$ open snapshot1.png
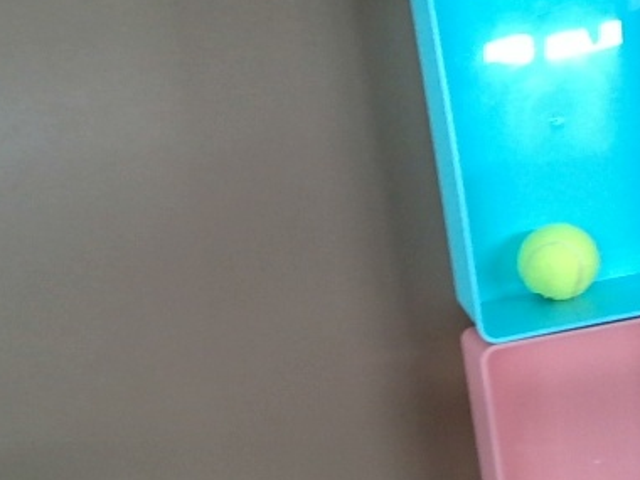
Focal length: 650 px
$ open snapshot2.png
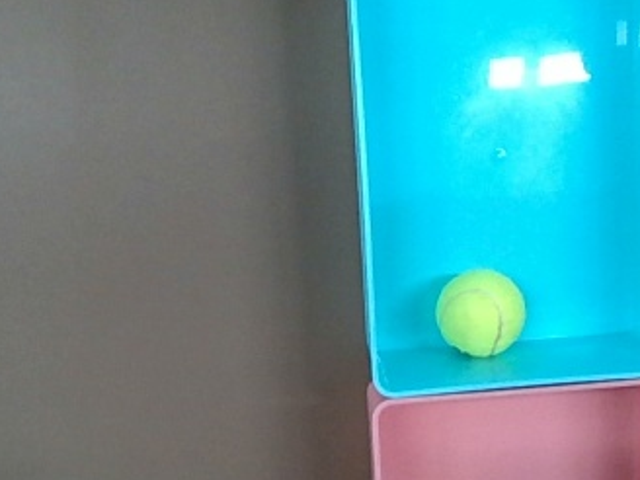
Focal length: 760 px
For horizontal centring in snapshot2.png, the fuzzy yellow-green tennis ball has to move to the left.
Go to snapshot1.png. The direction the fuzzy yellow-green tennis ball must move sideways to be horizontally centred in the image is left.
